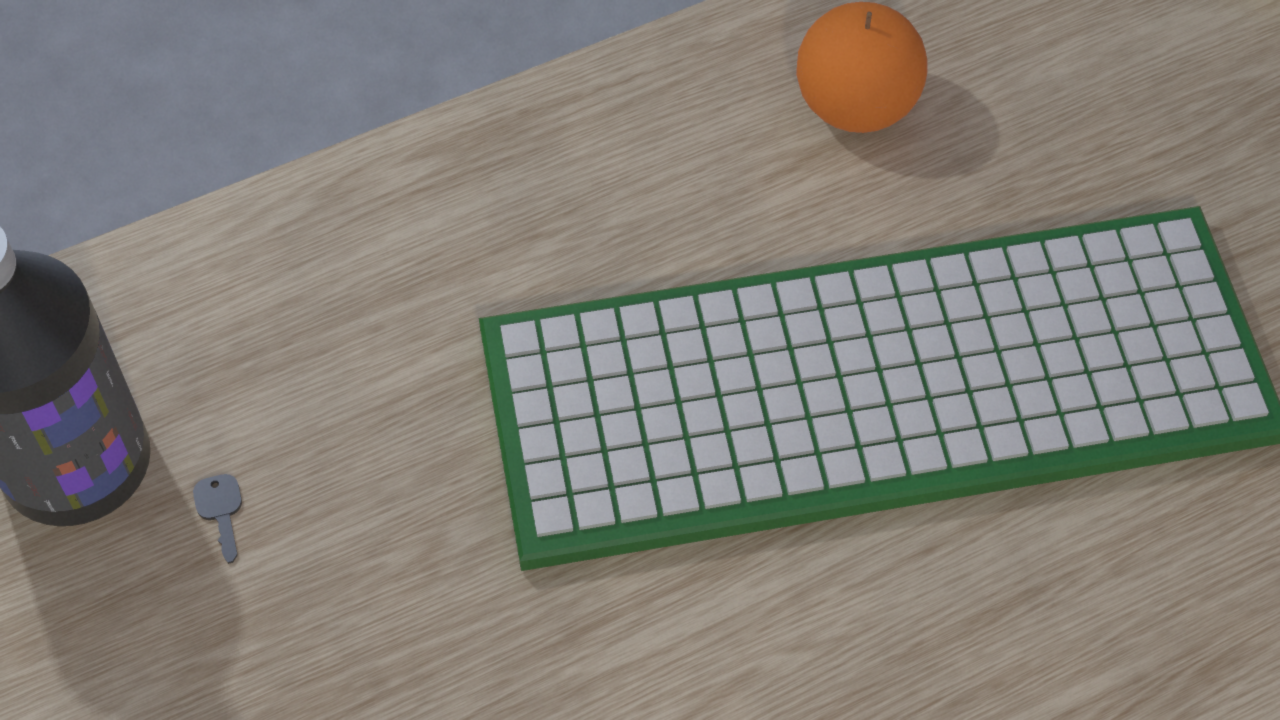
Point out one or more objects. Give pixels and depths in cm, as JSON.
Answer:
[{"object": "key", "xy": [220, 508], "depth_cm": 90.9}]

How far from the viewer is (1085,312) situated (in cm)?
94.6

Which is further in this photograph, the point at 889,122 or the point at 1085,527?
the point at 889,122

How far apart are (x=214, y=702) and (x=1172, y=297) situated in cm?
47.9

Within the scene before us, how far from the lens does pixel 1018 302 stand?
3.115 ft

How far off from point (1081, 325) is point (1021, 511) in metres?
0.10

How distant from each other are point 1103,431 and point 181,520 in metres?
0.42

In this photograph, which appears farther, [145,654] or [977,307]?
[977,307]

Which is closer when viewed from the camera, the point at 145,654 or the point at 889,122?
the point at 145,654

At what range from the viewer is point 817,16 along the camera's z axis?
1065mm

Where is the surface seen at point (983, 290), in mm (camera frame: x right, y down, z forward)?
(163, -33, 953)

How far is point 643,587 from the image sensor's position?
35.08 inches

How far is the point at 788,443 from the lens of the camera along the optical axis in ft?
2.98

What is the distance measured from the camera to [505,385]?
0.93m

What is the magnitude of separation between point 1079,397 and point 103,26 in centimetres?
164.6

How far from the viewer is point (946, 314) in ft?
3.12

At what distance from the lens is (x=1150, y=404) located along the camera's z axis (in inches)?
36.22

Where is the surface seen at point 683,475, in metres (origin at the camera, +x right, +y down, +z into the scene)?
(0.020, 0.052, 0.905)
